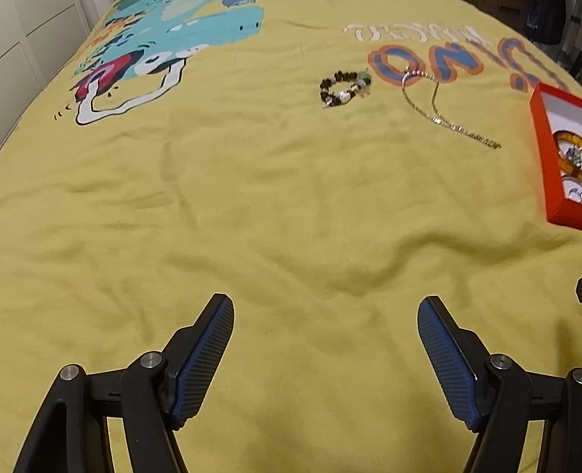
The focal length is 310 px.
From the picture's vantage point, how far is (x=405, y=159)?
260 mm

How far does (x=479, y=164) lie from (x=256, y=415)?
287 millimetres

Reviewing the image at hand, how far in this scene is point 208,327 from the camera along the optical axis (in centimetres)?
9.3

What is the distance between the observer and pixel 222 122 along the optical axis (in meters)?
0.330

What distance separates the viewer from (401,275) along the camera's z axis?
20.7 centimetres

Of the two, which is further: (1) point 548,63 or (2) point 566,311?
(1) point 548,63

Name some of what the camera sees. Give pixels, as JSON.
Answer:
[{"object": "dark beaded bracelet", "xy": [344, 88]}, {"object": "gold chain", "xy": [438, 114]}]

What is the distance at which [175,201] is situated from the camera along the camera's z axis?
278 mm

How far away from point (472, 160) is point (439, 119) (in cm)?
6.7

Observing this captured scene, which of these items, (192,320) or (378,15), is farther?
(378,15)

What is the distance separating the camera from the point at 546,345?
0.483 feet

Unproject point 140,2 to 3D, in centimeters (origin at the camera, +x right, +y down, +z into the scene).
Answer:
(-71.7, -101.5, 94.0)

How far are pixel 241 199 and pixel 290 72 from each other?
0.214 metres

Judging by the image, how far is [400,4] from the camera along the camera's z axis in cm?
53.9

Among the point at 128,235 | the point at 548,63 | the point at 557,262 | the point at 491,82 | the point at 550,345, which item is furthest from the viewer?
the point at 548,63

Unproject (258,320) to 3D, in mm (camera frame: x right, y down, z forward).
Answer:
(-24, 59, 210)

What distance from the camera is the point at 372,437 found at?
152 millimetres

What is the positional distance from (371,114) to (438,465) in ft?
1.057
